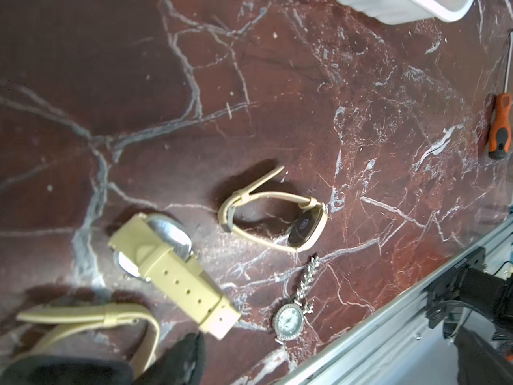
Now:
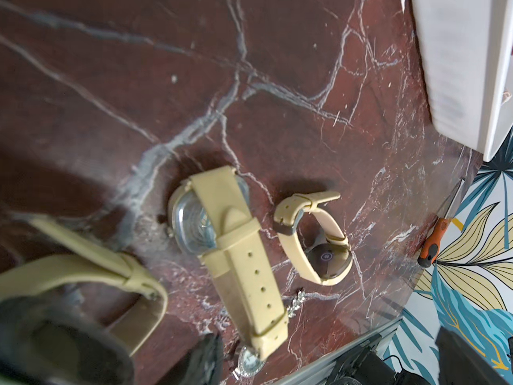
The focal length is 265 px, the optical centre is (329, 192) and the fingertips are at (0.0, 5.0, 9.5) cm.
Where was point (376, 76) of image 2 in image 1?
[248, 42]
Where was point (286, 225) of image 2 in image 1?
[225, 225]
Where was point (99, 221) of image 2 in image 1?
[77, 293]
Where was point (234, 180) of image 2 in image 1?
[142, 222]
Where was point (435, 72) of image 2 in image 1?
out of view
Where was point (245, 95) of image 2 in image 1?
[116, 158]
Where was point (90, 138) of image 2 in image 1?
[30, 253]
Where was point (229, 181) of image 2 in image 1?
[137, 225]
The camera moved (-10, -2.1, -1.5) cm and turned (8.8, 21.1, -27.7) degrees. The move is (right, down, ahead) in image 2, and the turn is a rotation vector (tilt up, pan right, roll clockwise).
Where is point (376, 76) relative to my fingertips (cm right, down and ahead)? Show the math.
In image 1: (248, 42)
Lens distortion: small
Without the rotation = (248, 42) rotated by (-8.8, -21.1, 27.7) degrees = (221, 30)
Parallax in x = 221 - 376 = -155 px
Pixels from centre = 221 - 329 = -108 px
Depth = (focal length * move right - pixels from centre * move ahead) / parallax = (265 * (-10) - (-108) * (-1.5)) / (-155) = (-2650 - 162) / (-155) = -2812 / (-155) = 18.1 cm
Right of the camera ~ 3.2 cm
Down from the camera ~ -7.5 cm
Offset = (right, down, depth) - fingertips = (3.2, -7.5, 18.1) - (0.0, 5.0, 9.5) = (3.2, -12.5, 8.6) cm
Would the fingertips close on that exact spot? no
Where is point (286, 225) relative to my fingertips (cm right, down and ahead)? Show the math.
In image 1: (225, 225)
Lens distortion: small
Without the rotation = (225, 225) rotated by (-8.8, -21.1, 27.7) degrees = (70, 185)
Parallax in x = 70 - 286 = -216 px
Pixels from centre = 70 - 329 = -259 px
Depth = (focal length * move right - pixels from centre * move ahead) / parallax = (265 * (-10) - (-259) * (-1.5)) / (-216) = (-2650 - 388.5) / (-216) = -3038.5 / (-216) = 14.1 cm
Right of the camera ~ -2.3 cm
Down from the camera ~ 1.6 cm
Offset = (right, down, depth) - fingertips = (-2.3, 1.6, 14.1) - (0.0, 5.0, 9.5) = (-2.3, -3.4, 4.6) cm
Would the fingertips close on that exact spot? no
